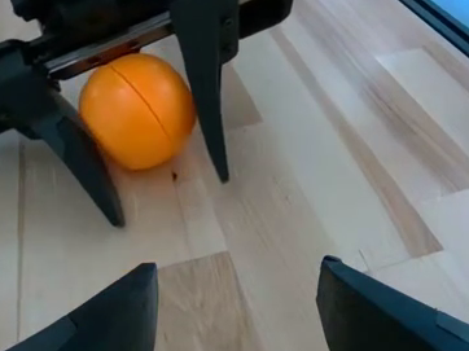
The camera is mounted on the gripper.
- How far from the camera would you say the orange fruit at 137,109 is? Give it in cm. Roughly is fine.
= 18
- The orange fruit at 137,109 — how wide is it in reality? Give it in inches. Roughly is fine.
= 2
